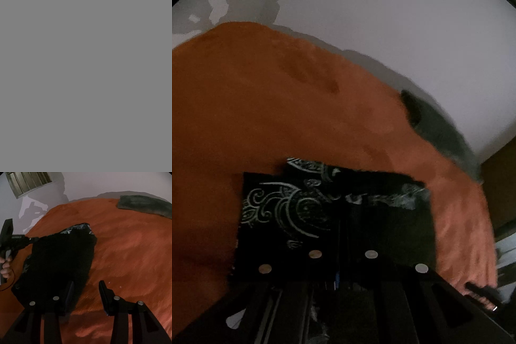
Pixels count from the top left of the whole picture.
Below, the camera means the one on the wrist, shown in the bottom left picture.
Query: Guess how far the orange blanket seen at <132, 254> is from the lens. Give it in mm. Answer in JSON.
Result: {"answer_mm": 184}
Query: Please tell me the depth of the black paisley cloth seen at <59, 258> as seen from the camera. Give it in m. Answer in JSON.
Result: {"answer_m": 0.196}
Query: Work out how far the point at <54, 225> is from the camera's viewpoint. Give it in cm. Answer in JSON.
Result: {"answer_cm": 46.7}
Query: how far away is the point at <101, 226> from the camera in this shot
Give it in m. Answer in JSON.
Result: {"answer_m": 0.297}
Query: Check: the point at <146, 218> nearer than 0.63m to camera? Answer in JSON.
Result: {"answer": true}
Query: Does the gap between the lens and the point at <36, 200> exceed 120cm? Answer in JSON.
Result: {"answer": false}
